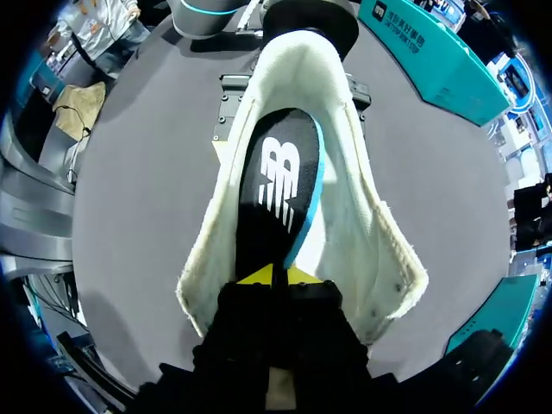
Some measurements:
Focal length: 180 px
[request] In this image, is the black insole @ <280, 181> over 30 centimeters away from the camera? True or false?
[reply] false
[request] How much greater is the camera distance to the surface at <235, 55> than to the surface at <403, 190>?
[reply] Depth difference is 4.3 centimeters.
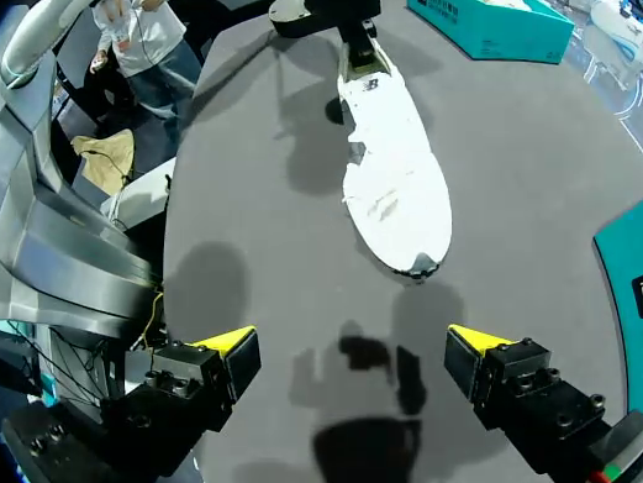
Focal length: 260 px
[request] In this image, is the shoe @ <396, 180> over 37 centimeters away from the camera? True or false?
[reply] false
[request] How much greater is the camera distance to the surface at <401, 17> than to the surface at <360, 119>?
[reply] Depth difference is 22.4 centimeters.
